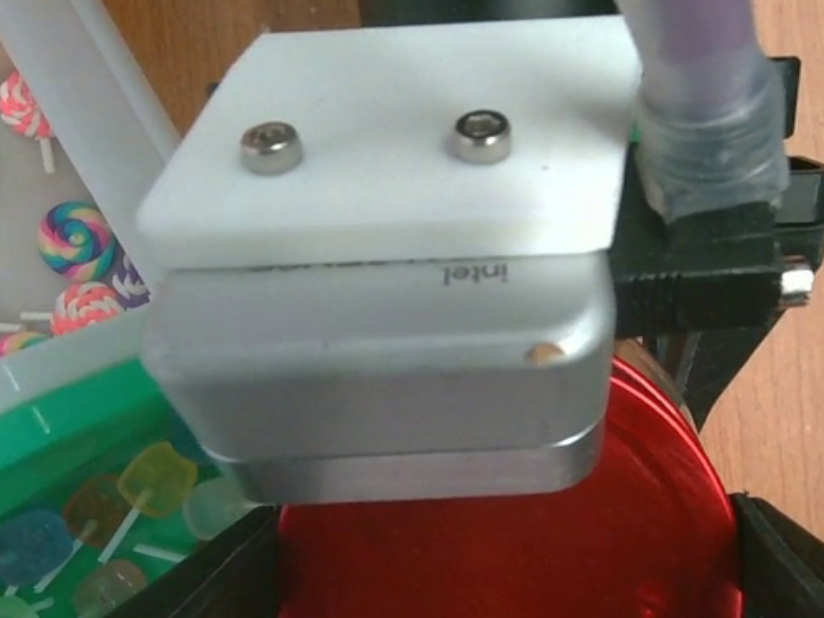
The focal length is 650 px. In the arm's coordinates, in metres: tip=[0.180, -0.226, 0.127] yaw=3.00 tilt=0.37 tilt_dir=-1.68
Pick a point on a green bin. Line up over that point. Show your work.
Green bin: at (50, 426)
Going straight down, the gripper lands at: (511, 543)
Offset right in the image ~ -0.100 m
Offset up in the image ~ 0.007 m
Image right, in the arm's axes = (cos(yaw), sin(yaw)) = (cos(3.00), sin(3.00)) = (-0.990, 0.141)
Image up, in the arm's axes = (-sin(yaw), cos(yaw)) = (-0.141, -0.990)
Move = offset right * image right + offset up * image up = -0.100 * (-0.990, 0.141) + 0.007 * (-0.141, -0.990) = (0.098, -0.021) m
New position = tip + move = (0.180, -0.226) + (0.098, -0.021) = (0.278, -0.247) m
Distance to move = sqrt(0.098**2 + (-0.021)**2) = 0.100 m
Lined up already (within 0.02 m)? 0.100 >= 0.02, so no
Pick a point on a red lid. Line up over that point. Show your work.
Red lid: at (482, 564)
Going straight down, the gripper lands at: (511, 543)
Offset right in the image ~ -0.003 m
Offset up in the image ~ 0.002 m
Image right, in the arm's axes = (cos(yaw), sin(yaw)) = (cos(3.00), sin(3.00)) = (-0.990, 0.141)
Image up, in the arm's axes = (-sin(yaw), cos(yaw)) = (-0.141, -0.990)
Move = offset right * image right + offset up * image up = -0.003 * (-0.990, 0.141) + 0.002 * (-0.141, -0.990) = (0.003, -0.002) m
New position = tip + move = (0.180, -0.226) + (0.003, -0.002) = (0.183, -0.228) m
Distance to move = sqrt(0.003**2 + (-0.002)**2) = 0.004 m
Lined up already (within 0.02 m)? 0.004 < 0.02, so yes
